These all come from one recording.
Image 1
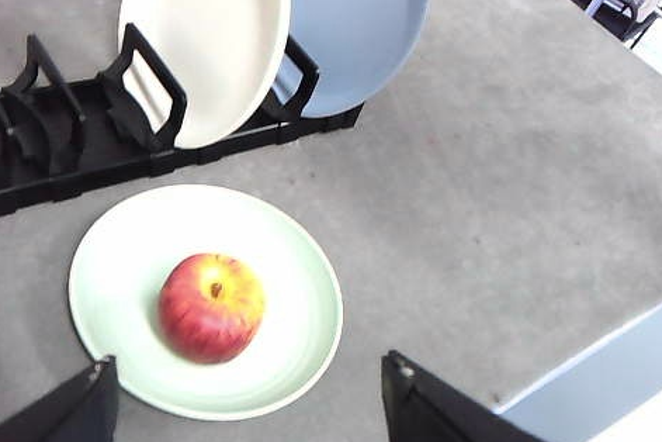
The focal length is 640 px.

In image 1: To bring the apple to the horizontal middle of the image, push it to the right.
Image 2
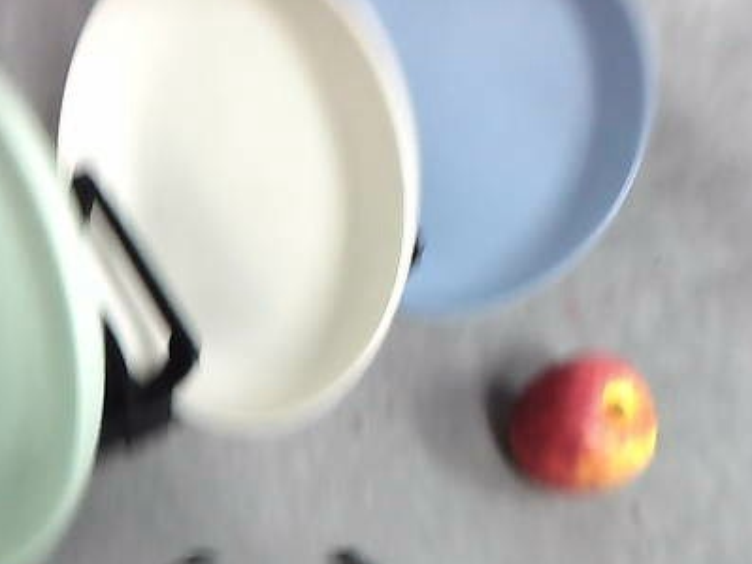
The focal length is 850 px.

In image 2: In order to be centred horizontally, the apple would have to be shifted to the left.
